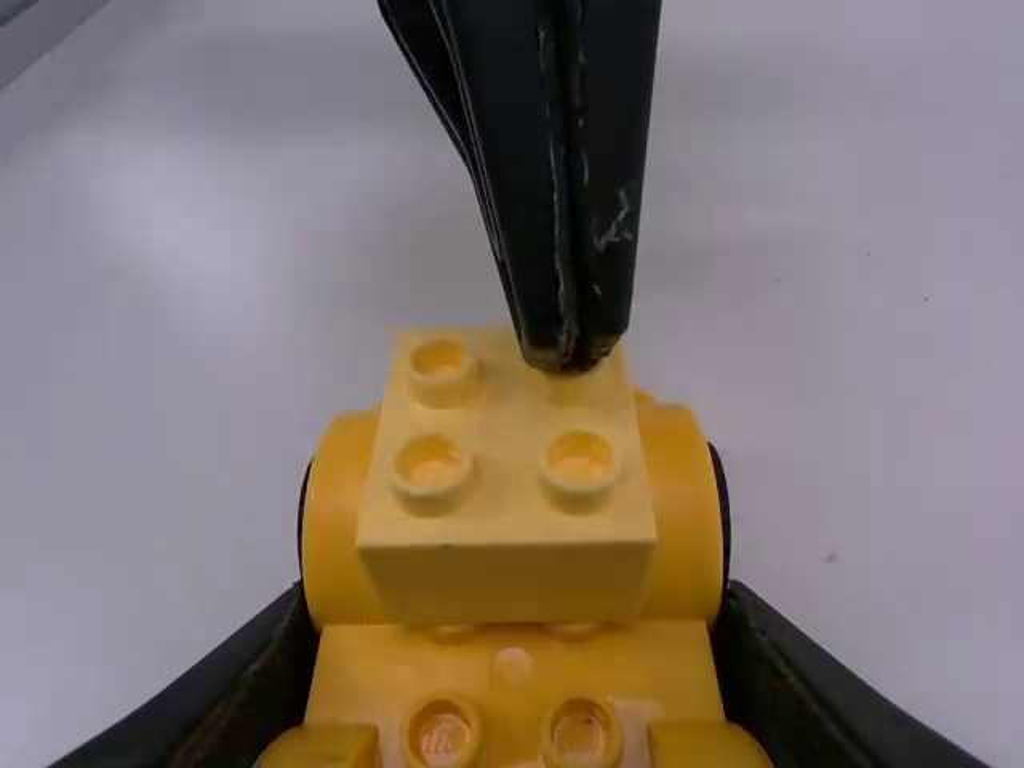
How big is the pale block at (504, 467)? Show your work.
True size ~ 3.7 cm
Endpoints: (502, 327), (507, 622)
Apparent size = sqrt((507 - 502)**2 + (622 - 327)**2) = 295 px
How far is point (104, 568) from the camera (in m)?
0.116
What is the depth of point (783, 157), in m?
0.189
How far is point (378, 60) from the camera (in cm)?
25.6
